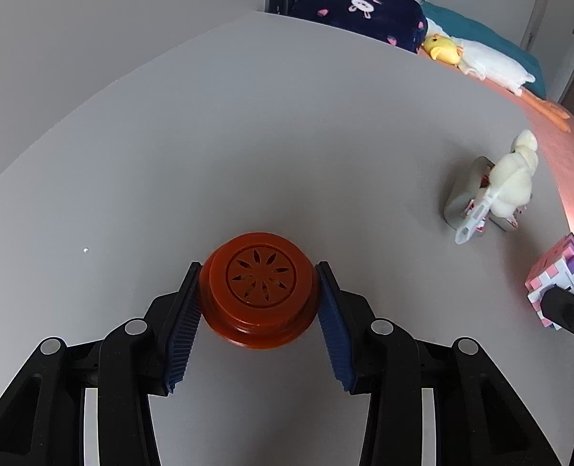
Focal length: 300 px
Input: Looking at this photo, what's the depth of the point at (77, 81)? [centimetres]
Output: 18.6 centimetres
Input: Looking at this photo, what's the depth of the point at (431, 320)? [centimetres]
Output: 14.0 centimetres
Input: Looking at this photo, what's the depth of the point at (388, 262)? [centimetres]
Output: 15.6 centimetres
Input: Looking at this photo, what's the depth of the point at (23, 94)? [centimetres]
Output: 14.0 centimetres
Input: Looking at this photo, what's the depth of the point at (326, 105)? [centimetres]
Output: 23.5 centimetres
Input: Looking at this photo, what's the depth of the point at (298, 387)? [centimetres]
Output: 11.6 centimetres
